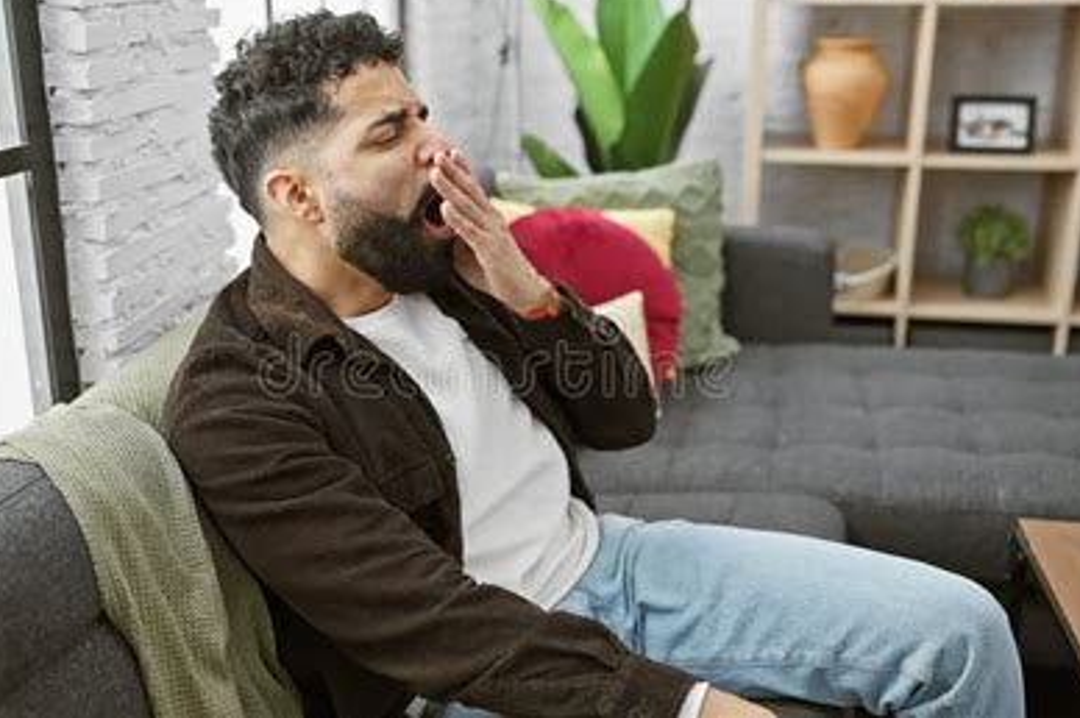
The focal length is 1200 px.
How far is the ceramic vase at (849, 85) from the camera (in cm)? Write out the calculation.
Edges: (844, 36), (844, 149)
Physical size ≈ 30.1 cm
Size in pixels = 149 - 36 = 113 px
Depth = focal length × physical size / size in pixels = 1200 × 30.1 / 113 = 319.6 cm
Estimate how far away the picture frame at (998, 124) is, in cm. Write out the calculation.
Edges: (950, 124), (1036, 124)
Physical size ≈ 23.2 cm
Size in pixels = 1036 - 950 = 86 px
Depth = focal length × physical size / size in pixels = 1200 × 23.2 / 86 = 323.7 cm
